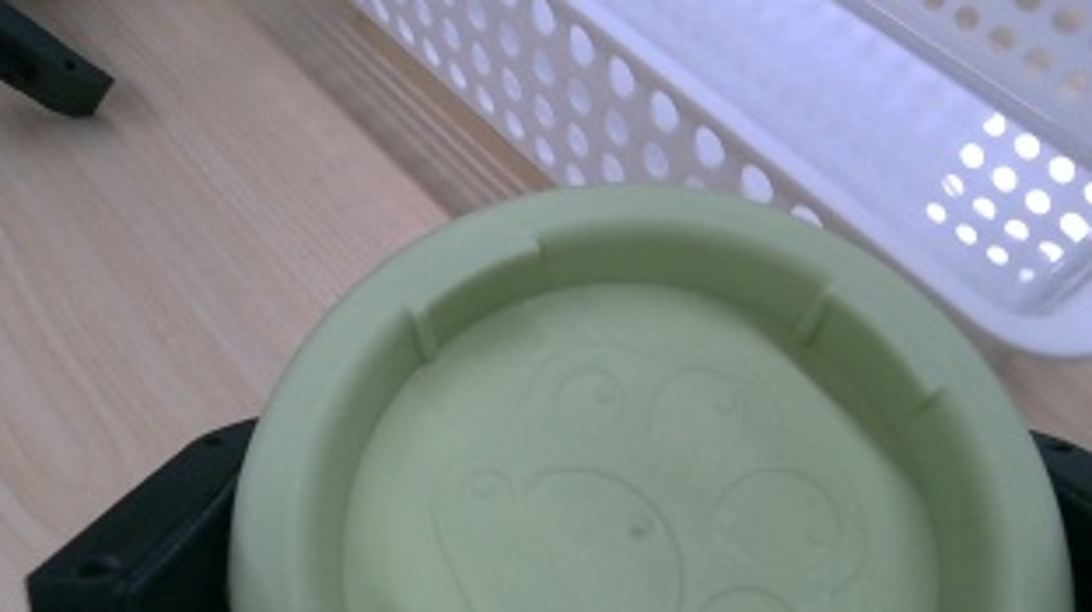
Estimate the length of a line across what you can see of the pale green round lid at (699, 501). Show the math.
True span ~ 7.7 cm
Edge pixels: (239, 501), (1051, 501)
Span in the image = 1051 - 239 = 812 px
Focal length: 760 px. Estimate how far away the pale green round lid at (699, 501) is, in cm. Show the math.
Distance = focal length * true span / span in the image = 760 * 7.7 / 812 = 7.2 cm
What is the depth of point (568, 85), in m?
0.194
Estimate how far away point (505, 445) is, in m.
0.080
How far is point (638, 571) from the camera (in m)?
0.075
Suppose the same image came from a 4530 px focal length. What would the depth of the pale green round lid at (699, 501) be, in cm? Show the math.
Distance = focal length * true span / span in the image = 4530 * 7.7 / 812 = 43.0 cm
